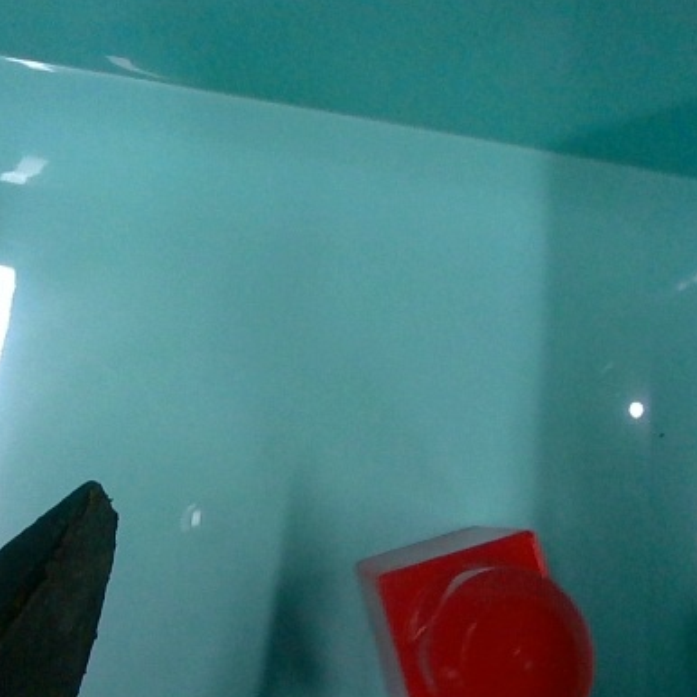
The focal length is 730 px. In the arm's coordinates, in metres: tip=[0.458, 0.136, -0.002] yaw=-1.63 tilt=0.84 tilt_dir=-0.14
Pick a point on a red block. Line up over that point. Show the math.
Red block: pixel (479, 636)
Going straight down, the gripper lands at: (354, 518)
Gap right in the picture ≈ 0.014 m
Gap up in the picture ≈ -0.020 m
Picture right, in the arm's axes = (cos(yaw), sin(yaw)) = (cos(-1.63), sin(-1.63)) = (-0.059, -0.998)
Picture up, in the arm's axes = (-sin(yaw), cos(yaw)) = (0.998, -0.059)
Move = gap right × picture right + gap up × picture up = 0.014 × (-0.059, -0.998) + (-0.020) × (0.998, -0.059) = (-0.021, -0.013) m
Goal = tip + move = (0.458, 0.136) + (-0.021, -0.013) = (0.437, 0.123) m
Length of the move = √((-0.021)² + (-0.013)²) = 0.025 m
Lined up before moving (within 0.02 m)? 0.025 ≥ 0.02, so no
